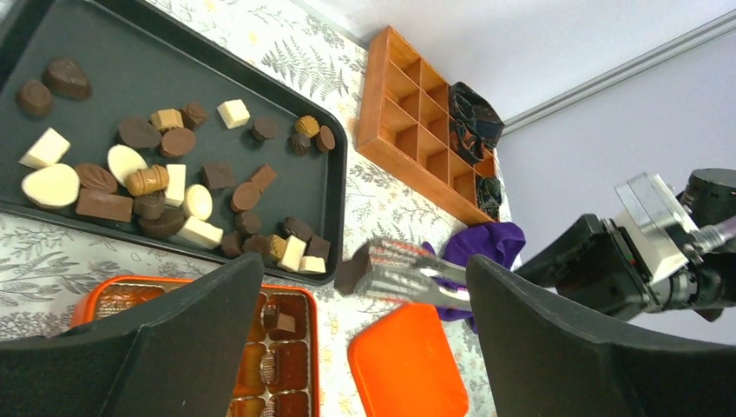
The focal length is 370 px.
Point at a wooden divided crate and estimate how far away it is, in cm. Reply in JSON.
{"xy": [404, 116], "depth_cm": 61.4}
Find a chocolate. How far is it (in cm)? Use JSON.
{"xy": [34, 100], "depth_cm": 28.5}
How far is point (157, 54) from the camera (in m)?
0.38
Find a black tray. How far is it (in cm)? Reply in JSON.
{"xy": [154, 67], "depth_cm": 37.7}
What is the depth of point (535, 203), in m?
0.94
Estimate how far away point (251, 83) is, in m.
0.45
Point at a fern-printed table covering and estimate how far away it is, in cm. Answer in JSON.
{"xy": [57, 260], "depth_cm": 27.7}
